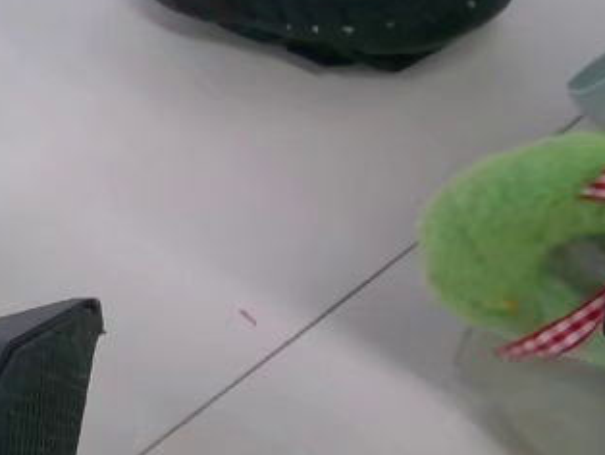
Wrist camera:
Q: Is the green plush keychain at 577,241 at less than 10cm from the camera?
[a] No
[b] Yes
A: a
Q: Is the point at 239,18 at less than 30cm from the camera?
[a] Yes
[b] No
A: b
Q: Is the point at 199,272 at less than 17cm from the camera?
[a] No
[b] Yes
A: a
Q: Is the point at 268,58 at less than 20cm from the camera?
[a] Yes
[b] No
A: b
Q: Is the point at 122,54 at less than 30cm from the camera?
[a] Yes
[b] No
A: b
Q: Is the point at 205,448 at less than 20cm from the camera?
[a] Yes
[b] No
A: b
